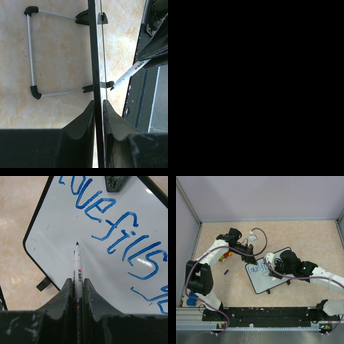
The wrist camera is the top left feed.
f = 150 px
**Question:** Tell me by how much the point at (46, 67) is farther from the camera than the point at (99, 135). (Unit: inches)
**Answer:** roughly 6.5 inches

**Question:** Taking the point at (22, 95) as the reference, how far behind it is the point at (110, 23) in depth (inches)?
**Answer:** roughly 4.6 inches

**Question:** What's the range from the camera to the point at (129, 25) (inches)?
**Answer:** roughly 16.4 inches

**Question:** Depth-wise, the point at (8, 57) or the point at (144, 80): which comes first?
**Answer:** the point at (8, 57)

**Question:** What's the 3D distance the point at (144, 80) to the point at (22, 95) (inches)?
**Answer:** roughly 13.5 inches

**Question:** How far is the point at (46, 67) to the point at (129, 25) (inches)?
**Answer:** roughly 10.8 inches

